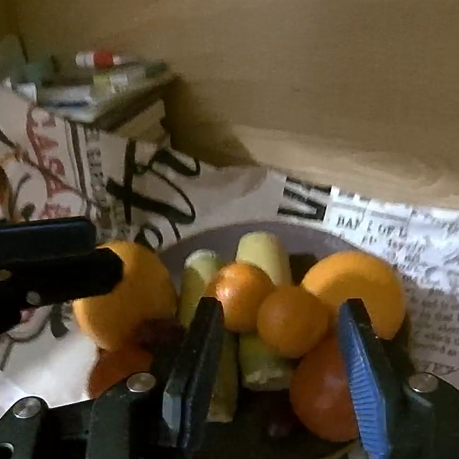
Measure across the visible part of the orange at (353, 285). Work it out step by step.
Actual span ~ 5.9 cm
Opposite edges: (314, 265), (405, 311)
Span in pixels = sqrt((405 - 314)**2 + (311 - 265)**2) = 102 px
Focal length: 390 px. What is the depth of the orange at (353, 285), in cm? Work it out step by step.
Depth = focal length * actual span / span in pixels = 390 * 5.9 / 102 = 22.6 cm
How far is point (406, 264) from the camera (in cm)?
29.7
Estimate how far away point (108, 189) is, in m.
0.303
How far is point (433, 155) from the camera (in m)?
0.283
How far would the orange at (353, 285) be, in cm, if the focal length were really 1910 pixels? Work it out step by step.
Depth = focal length * actual span / span in pixels = 1910 * 5.9 / 102 = 110.5 cm
